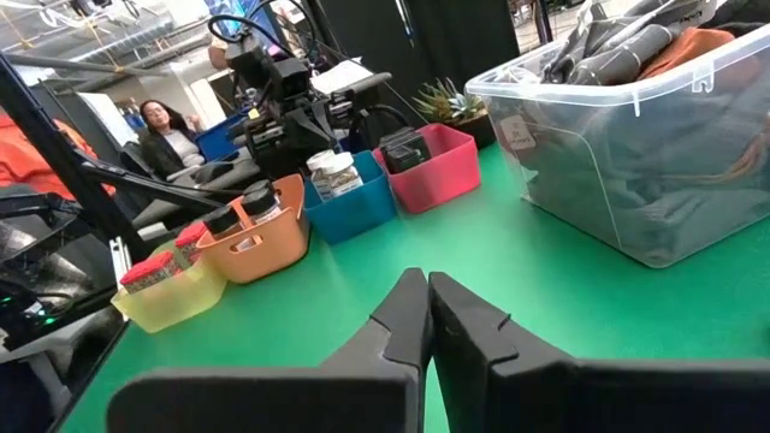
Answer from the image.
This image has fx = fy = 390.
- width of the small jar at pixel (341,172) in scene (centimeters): 4
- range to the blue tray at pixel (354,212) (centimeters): 56
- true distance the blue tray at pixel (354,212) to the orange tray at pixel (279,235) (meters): 0.11
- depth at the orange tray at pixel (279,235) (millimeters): 543
